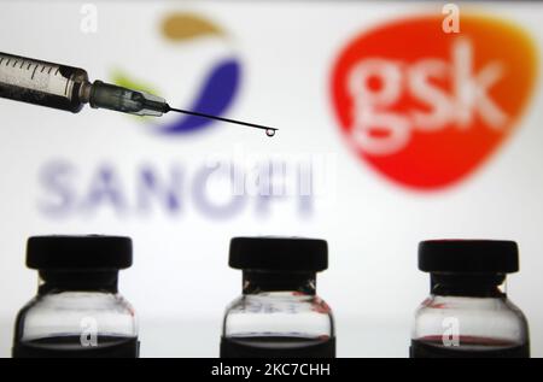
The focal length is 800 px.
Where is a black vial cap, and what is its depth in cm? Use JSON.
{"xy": [79, 253], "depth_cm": 13.7}
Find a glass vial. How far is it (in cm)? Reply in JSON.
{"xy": [77, 300], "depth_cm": 14.7}
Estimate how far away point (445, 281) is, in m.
0.15
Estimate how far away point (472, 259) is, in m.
0.14
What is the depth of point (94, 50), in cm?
21.6
